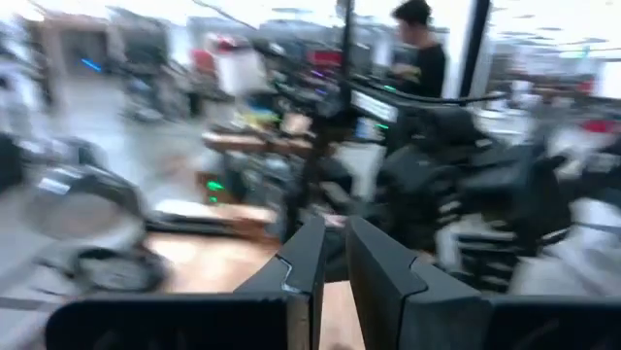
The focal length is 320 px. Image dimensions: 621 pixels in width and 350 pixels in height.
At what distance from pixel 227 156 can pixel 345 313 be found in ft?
4.71

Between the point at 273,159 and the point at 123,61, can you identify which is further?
the point at 123,61

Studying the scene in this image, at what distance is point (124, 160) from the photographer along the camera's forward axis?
391.5 centimetres

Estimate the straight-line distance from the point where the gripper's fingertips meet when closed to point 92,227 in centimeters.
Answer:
48.8

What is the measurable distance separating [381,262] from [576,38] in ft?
15.44

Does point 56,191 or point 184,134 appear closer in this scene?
point 56,191

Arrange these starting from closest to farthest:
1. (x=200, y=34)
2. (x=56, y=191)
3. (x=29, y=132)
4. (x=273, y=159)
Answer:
1. (x=56, y=191)
2. (x=273, y=159)
3. (x=29, y=132)
4. (x=200, y=34)

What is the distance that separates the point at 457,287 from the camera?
61 millimetres

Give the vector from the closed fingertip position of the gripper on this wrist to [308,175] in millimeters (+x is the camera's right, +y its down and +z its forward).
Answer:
(-20, -25, 600)

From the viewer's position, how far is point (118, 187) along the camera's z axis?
454mm

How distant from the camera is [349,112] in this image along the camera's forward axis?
552 mm

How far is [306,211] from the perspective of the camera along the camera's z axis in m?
0.77

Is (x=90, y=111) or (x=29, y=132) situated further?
(x=90, y=111)

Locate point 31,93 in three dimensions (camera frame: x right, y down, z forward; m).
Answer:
(-3.522, -1.053, 3.899)

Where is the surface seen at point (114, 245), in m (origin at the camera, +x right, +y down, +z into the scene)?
(-0.438, 0.149, 0.690)

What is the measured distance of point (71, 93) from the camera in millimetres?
4834

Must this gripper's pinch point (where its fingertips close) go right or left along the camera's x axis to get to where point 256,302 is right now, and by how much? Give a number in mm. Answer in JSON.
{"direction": "left", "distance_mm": 16}

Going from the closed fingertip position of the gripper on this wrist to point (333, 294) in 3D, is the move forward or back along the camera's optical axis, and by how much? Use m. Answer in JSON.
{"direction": "forward", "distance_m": 0.526}

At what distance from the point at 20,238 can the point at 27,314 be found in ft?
3.19

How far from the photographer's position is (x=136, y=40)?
4799mm

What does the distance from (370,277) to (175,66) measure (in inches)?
220.96

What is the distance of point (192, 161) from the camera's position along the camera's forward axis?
4040mm

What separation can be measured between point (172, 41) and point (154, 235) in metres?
4.94

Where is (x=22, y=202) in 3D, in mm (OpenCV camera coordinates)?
(-2625, 224, 2818)

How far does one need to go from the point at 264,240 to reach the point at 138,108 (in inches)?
210.88

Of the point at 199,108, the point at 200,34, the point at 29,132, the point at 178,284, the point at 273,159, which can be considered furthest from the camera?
the point at 199,108

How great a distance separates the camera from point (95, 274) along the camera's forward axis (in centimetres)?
61.3
